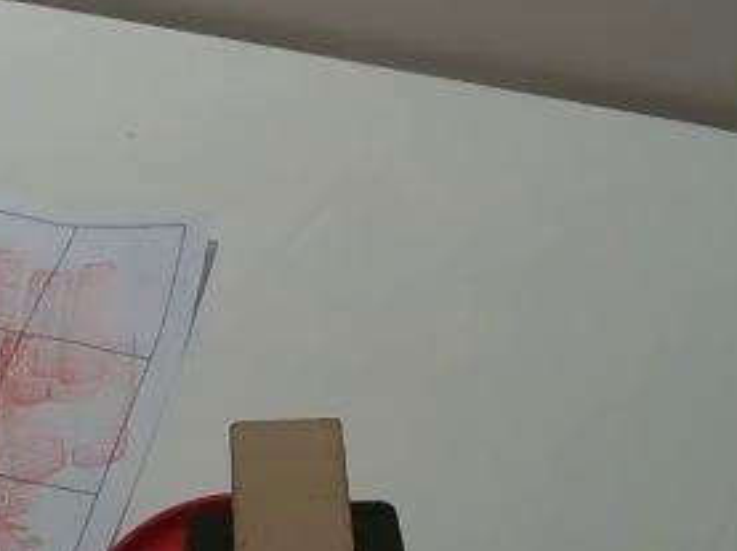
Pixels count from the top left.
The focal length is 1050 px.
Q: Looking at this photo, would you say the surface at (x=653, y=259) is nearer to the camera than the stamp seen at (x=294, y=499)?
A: Nope
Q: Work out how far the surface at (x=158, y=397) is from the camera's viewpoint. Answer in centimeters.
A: 24.5 cm
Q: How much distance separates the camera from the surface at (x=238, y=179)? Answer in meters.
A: 0.287 m
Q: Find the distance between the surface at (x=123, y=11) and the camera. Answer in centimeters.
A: 34.4 cm
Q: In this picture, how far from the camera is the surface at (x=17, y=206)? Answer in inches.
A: 10.9 in
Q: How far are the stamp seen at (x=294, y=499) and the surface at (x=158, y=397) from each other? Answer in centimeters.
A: 9.7 cm
